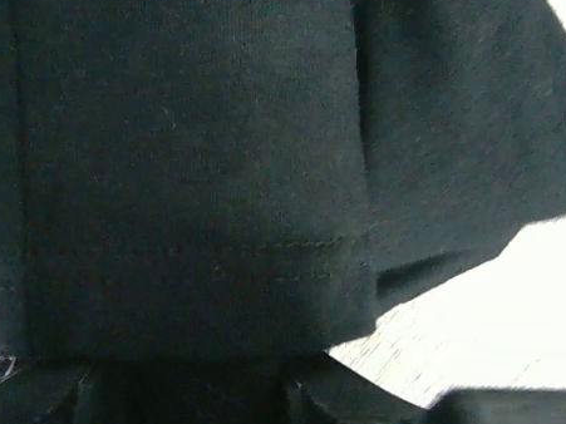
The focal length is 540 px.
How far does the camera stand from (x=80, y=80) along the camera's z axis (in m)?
0.091

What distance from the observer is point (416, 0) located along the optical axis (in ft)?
0.370

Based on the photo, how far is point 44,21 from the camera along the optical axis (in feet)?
0.300

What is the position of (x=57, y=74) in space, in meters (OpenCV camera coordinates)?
(-0.040, -0.024, 0.092)

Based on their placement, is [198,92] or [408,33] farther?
[408,33]

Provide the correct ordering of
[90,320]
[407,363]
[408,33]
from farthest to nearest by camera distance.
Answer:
[407,363], [408,33], [90,320]

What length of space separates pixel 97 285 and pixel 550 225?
0.429 feet

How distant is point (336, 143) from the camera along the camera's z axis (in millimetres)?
100

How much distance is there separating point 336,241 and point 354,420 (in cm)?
4.0

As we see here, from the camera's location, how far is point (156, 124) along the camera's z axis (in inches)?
3.59

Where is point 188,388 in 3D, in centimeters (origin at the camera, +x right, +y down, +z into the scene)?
(-1.7, 3.3, 9.7)

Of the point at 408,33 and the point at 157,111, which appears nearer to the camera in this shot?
the point at 157,111

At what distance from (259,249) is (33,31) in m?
0.055

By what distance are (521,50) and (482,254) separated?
0.059 meters

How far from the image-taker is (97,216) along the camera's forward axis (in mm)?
91

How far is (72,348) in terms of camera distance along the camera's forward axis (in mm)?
91

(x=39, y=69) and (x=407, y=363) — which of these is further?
(x=407, y=363)

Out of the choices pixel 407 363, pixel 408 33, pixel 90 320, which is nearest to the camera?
pixel 90 320

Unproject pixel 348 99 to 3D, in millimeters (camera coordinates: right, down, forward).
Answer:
(11, -20, 103)

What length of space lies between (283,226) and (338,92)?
0.027m

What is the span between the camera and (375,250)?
0.132 m

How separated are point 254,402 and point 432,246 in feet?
0.210

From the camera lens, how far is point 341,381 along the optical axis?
87 millimetres
